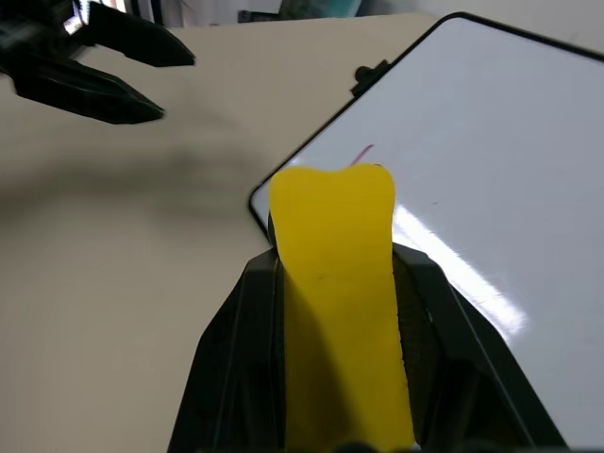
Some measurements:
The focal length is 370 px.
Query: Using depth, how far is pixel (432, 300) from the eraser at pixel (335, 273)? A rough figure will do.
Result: They're about 1 inch apart.
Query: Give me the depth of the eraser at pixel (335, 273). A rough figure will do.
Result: It's roughly 3 inches from the lens.
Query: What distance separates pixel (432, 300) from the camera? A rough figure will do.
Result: It's roughly 3 inches from the lens.
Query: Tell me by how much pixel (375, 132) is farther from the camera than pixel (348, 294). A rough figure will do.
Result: That's about 6 inches.
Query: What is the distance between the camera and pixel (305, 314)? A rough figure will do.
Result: The depth is 3 inches.
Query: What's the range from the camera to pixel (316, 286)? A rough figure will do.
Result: 3 inches or so.
